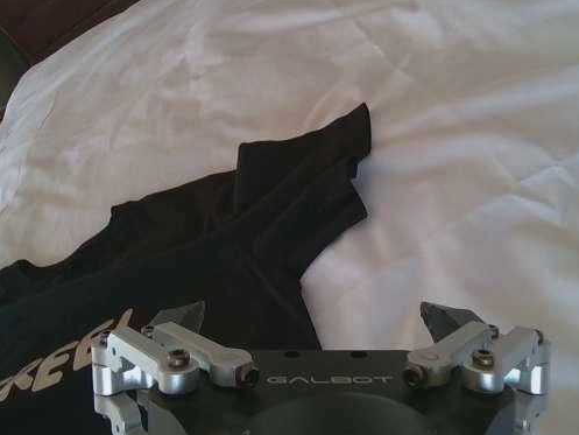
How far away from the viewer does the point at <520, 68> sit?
Seen from the camera, the point at <520, 68> lies at a depth of 38.5cm.
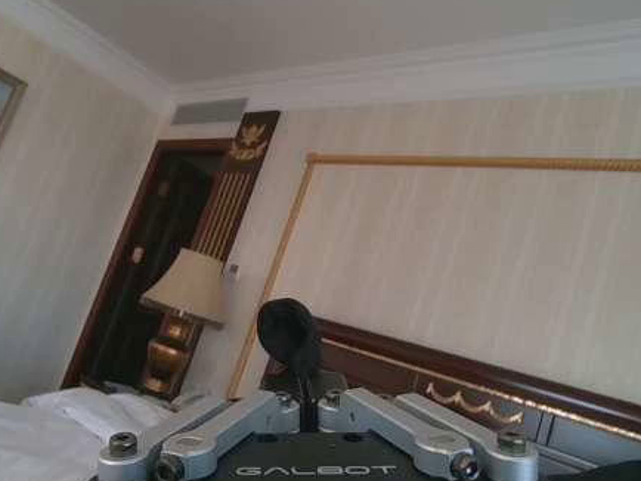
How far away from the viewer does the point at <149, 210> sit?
Seen from the camera, the point at <149, 210> lies at a depth of 393.1cm.
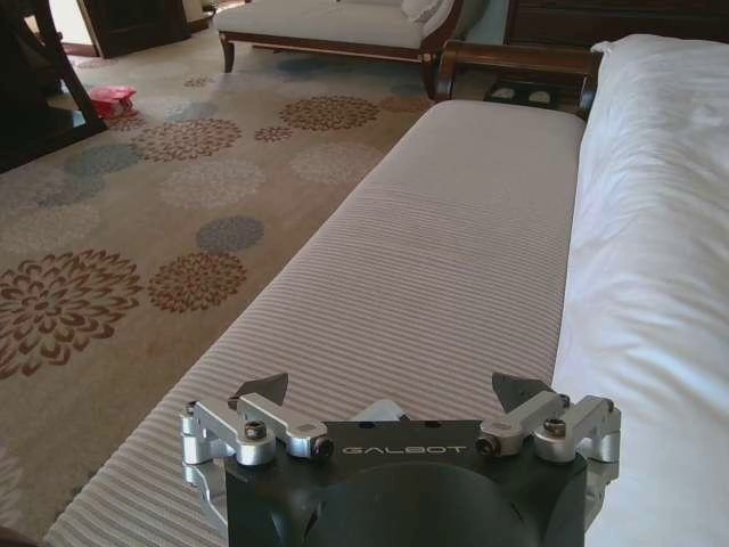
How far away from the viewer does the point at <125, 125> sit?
Seen from the camera, the point at <125, 125> lies at a depth of 248.6cm.
